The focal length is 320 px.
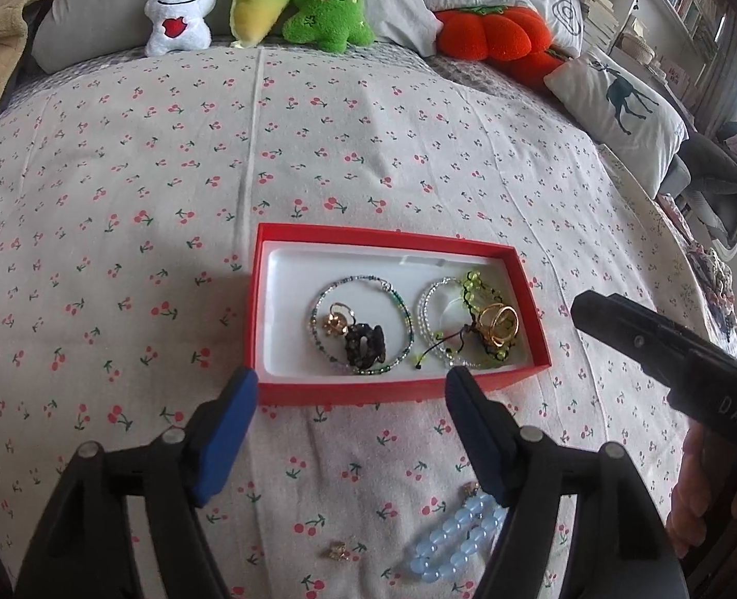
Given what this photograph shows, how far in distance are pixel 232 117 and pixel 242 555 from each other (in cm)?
36.2

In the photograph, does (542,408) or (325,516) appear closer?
(325,516)

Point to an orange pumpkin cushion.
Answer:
(492, 33)

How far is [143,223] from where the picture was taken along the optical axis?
0.641ft

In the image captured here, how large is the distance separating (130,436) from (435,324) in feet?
0.65

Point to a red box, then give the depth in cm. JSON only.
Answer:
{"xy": [256, 295], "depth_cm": 15.4}

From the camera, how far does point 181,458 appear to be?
6.2 centimetres

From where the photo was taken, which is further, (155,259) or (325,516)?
(155,259)

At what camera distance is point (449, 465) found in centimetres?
18.3

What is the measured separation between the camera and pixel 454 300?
0.677 ft

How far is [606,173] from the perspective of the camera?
17.53 inches

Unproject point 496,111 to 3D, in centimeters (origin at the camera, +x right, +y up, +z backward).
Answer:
(20.8, 29.5, -41.3)

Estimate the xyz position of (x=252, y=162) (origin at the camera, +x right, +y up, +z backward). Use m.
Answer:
(-0.104, 0.124, -0.256)

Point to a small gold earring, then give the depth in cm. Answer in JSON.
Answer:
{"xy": [337, 550], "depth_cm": 14.1}

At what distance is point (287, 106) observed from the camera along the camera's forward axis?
0.931 feet

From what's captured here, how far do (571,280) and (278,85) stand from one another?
1.273 ft

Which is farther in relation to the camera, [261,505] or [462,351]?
[462,351]

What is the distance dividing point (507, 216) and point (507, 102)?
286 millimetres

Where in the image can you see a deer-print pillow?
[622,105]

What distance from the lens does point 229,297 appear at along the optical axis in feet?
0.64

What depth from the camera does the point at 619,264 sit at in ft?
1.15

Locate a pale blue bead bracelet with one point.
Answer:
(448, 537)
